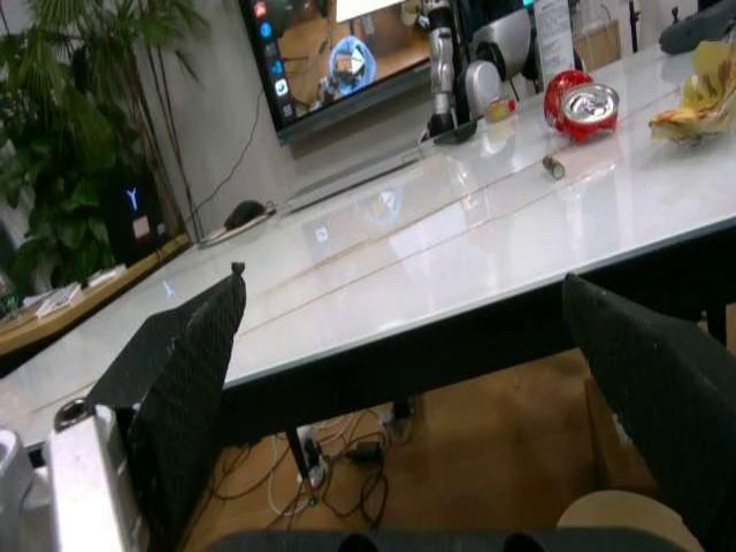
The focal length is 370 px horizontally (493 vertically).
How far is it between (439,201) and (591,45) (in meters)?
2.073

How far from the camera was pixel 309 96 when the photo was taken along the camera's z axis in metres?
2.386

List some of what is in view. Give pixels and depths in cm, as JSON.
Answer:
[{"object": "can", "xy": [581, 106], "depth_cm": 39.1}]

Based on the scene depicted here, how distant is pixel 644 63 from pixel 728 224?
24.12 inches

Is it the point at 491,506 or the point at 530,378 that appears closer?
the point at 491,506

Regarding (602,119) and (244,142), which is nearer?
(602,119)

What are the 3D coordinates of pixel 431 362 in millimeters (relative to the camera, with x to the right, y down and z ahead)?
(46, 42, 247)

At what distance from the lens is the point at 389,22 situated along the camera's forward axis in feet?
7.360

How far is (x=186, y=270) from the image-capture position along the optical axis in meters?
0.687

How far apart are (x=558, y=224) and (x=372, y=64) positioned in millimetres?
2260

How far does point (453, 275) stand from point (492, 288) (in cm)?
3.8

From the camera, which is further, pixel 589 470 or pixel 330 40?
pixel 330 40

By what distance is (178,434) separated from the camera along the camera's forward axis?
8.2 centimetres

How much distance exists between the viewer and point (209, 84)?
8.176 ft

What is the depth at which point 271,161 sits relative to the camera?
2.606 m

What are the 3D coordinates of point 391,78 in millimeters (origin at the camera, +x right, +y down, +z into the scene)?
(184, -933, 2308)

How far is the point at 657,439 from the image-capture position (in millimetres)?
85

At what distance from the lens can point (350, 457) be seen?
54.74 inches
